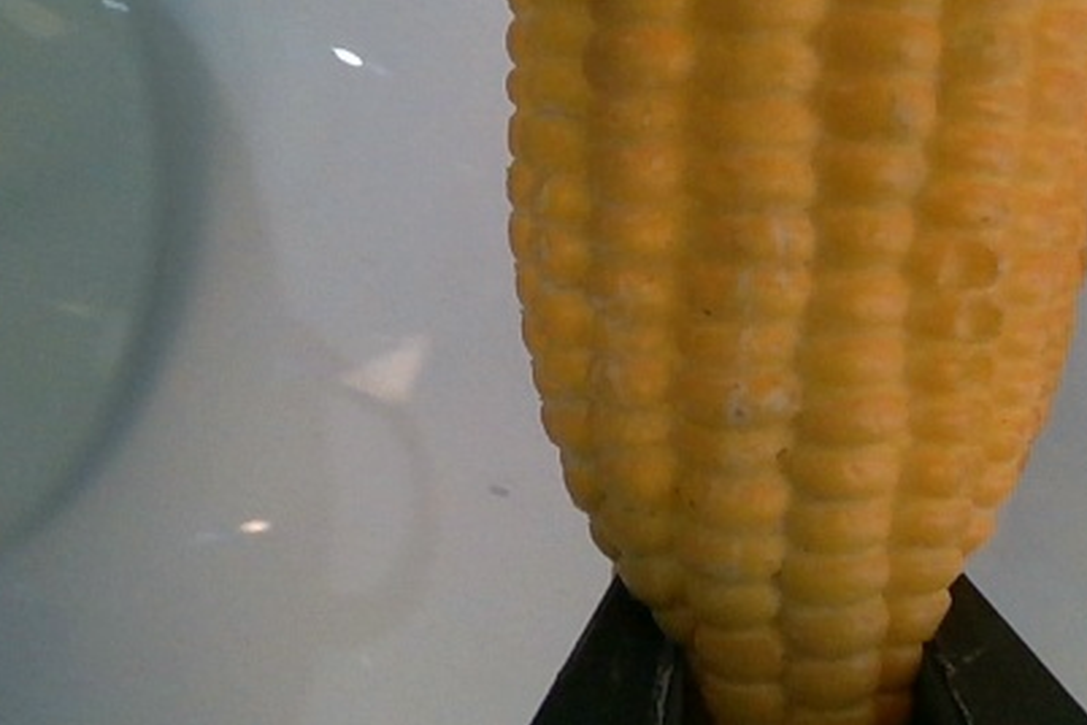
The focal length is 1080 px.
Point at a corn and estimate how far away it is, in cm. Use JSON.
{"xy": [817, 188], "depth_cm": 6.7}
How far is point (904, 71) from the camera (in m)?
0.065
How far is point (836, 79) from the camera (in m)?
0.066
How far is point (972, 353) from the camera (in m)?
0.070
